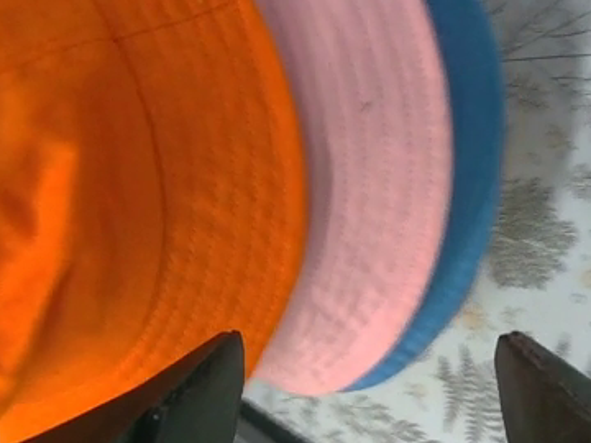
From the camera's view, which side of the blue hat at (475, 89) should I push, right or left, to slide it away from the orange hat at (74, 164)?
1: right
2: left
2
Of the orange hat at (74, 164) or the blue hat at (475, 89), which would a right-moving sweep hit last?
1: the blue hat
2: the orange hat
1
